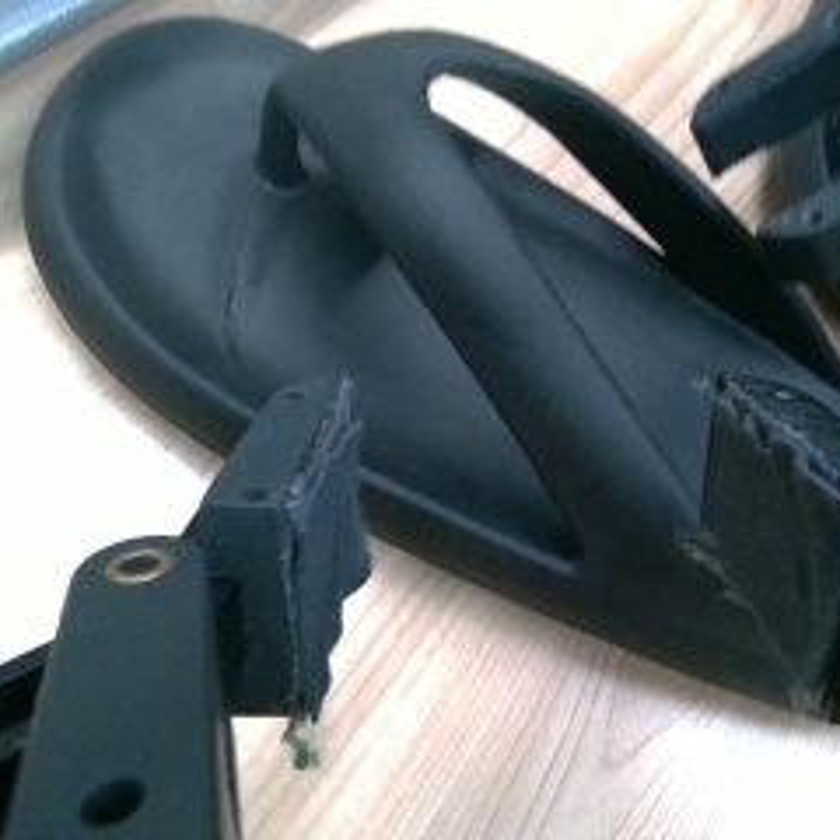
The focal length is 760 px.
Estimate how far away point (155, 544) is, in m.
0.073
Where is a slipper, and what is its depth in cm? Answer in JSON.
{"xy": [285, 236], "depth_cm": 18.9}
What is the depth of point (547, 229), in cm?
20.7
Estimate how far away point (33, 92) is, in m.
0.203
